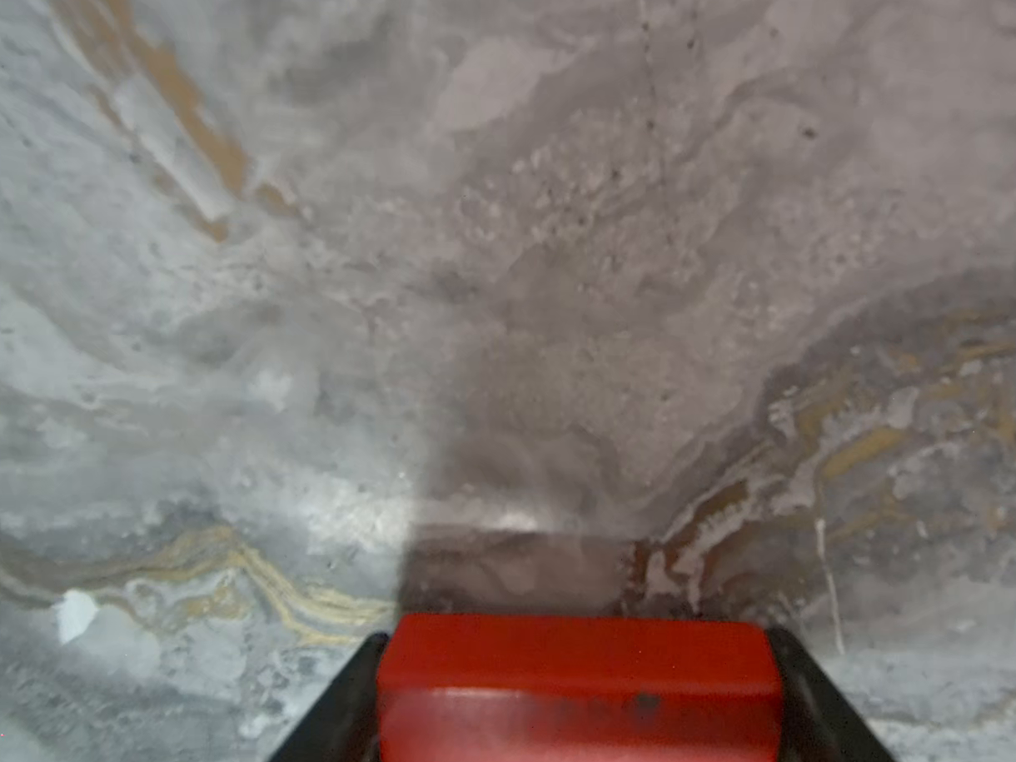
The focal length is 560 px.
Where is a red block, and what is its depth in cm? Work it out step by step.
Pixel: (555, 727)
Edge pixels: (379, 723), (779, 733)
Span in the image = sqrt((779 - 379)**2 + (733 - 723)**2) = 400 px
Real span ~ 5.8 cm
Depth = focal length * real span / span in the image = 560 * 5.8 / 400 = 8.1 cm
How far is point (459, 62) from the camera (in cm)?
7.3
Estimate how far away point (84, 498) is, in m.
0.096
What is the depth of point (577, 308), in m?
0.082
